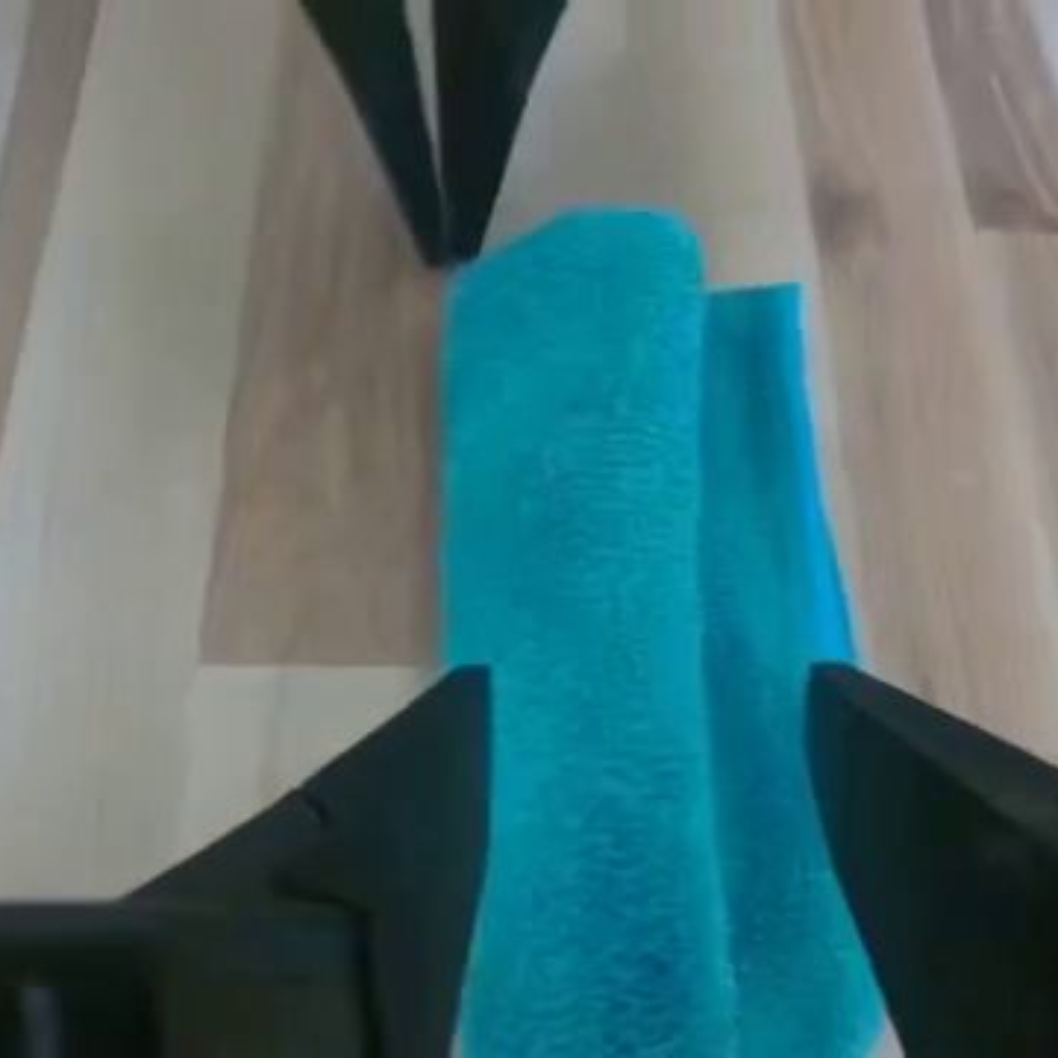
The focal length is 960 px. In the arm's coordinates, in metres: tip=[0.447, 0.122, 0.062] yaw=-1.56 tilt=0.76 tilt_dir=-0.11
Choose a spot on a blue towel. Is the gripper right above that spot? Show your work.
Blue towel: pixel (645, 589)
Spot straight below the gripper: (592, 754)
Error right in the image ≈ 0.009 m
Error up in the image ≈ 0.028 m
Image right, in the arm's axes = (cos(yaw), sin(yaw)) = (cos(-1.56), sin(-1.56)) = (0.011, -1.000)
Image up, in the arm's axes = (-sin(yaw), cos(yaw)) = (1.000, 0.011)
Move = error right * image right + error up * image up = 0.009 * (0.011, -1.000) + 0.028 * (1.000, 0.011) = (0.028, -0.009) m
Goal = tip + move = (0.447, 0.122) + (0.028, -0.009) = (0.475, 0.113) m
Distance to move = sqrt(0.028^2 + (-0.009)^2) = 0.029 m
Lined up (within 0.02 m)? 0.029 >= 0.02, so no
